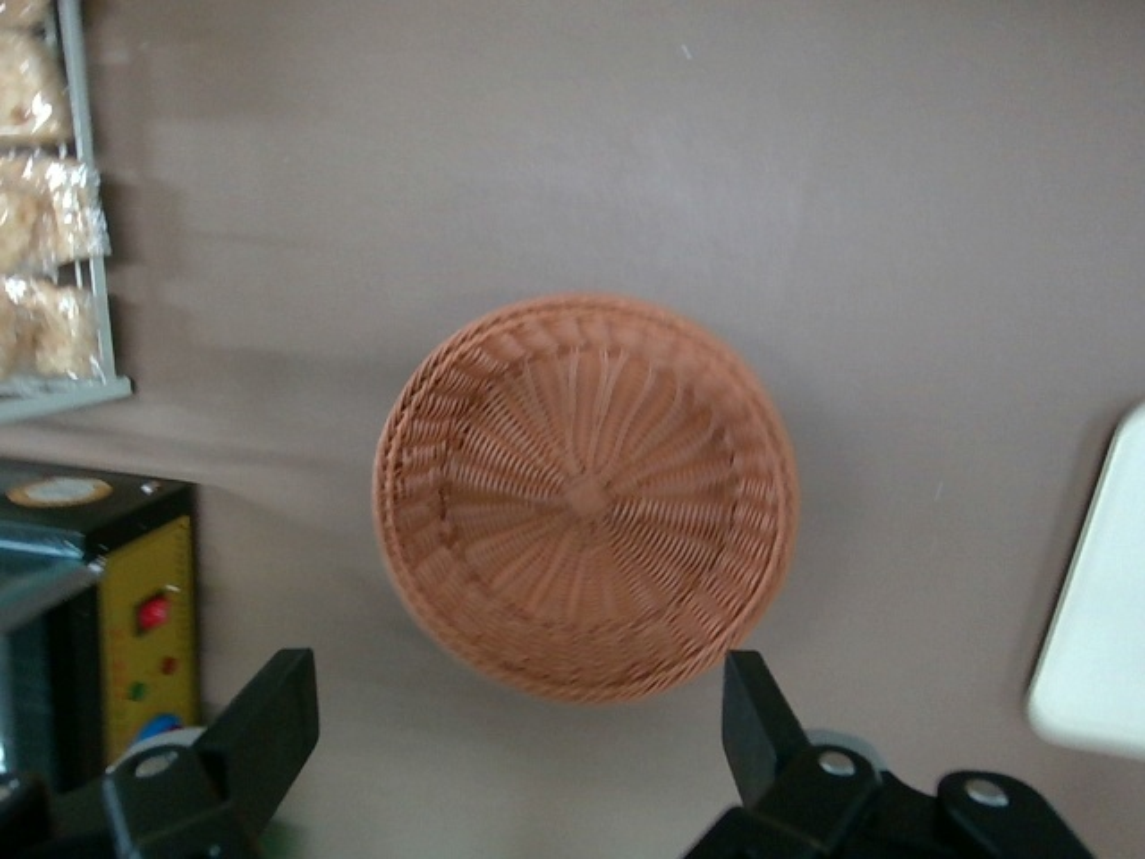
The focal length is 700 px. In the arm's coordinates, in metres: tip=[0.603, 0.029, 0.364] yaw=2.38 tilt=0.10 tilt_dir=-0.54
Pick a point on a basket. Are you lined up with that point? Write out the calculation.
Basket: pixel (585, 496)
Going straight down, the gripper lands at: (603, 421)
Offset right in the image ≈ -0.014 m
Offset up in the image ≈ -0.056 m
Image right, in the arm's axes = (cos(yaw), sin(yaw)) = (cos(2.38), sin(2.38)) = (-0.724, 0.690)
Image up, in the arm's axes = (-sin(yaw), cos(yaw)) = (-0.690, -0.724)
Move = offset right × image right + offset up × image up = -0.014 × (-0.724, 0.690) + (-0.056) × (-0.690, -0.724) = (0.049, 0.031) m
Goal = tip + move = (0.603, 0.029) + (0.049, 0.031) = (0.652, 0.060) m
Distance to move = √(0.049² + 0.031²) = 0.058 m
Lined up (within 0.02 m)? 0.058 ≥ 0.02, so no
